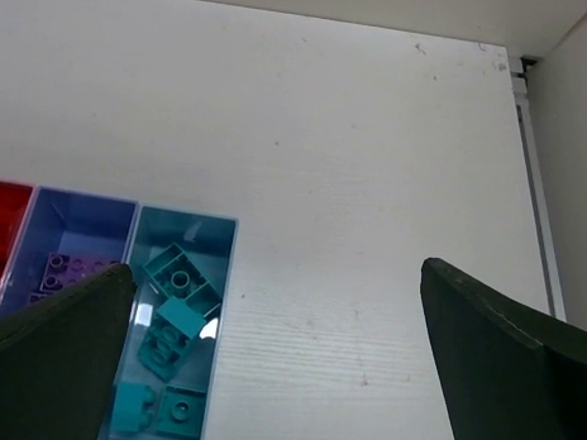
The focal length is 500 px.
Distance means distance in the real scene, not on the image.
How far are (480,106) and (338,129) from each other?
0.166 metres

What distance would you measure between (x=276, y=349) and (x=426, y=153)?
24.8cm

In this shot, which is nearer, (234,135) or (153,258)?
(153,258)

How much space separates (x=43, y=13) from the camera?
49.9 cm

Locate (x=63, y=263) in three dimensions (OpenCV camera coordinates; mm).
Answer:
(-178, 34, 386)

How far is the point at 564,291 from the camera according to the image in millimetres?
507

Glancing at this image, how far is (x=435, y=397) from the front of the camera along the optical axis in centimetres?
41.5

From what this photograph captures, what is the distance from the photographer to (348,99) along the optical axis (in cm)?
51.7

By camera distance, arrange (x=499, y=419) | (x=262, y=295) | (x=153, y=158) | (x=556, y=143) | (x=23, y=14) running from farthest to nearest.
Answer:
(x=556, y=143), (x=23, y=14), (x=153, y=158), (x=262, y=295), (x=499, y=419)

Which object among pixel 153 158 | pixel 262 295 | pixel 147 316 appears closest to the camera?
pixel 147 316

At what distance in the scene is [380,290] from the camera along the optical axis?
1.456 ft

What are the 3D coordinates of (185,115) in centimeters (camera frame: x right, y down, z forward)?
(-10.4, -10.1, 48.0)

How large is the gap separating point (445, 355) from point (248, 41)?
18.34 inches

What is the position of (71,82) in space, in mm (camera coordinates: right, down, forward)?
(-213, -132, 474)

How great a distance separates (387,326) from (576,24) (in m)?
0.402

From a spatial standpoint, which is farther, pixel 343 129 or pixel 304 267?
pixel 343 129

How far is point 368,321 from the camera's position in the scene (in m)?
0.432

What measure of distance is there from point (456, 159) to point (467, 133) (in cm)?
3.8

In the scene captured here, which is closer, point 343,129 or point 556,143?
point 343,129

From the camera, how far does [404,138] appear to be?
509 mm

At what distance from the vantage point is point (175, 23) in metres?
0.519

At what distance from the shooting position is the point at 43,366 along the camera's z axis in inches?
3.80

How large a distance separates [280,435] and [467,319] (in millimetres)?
316
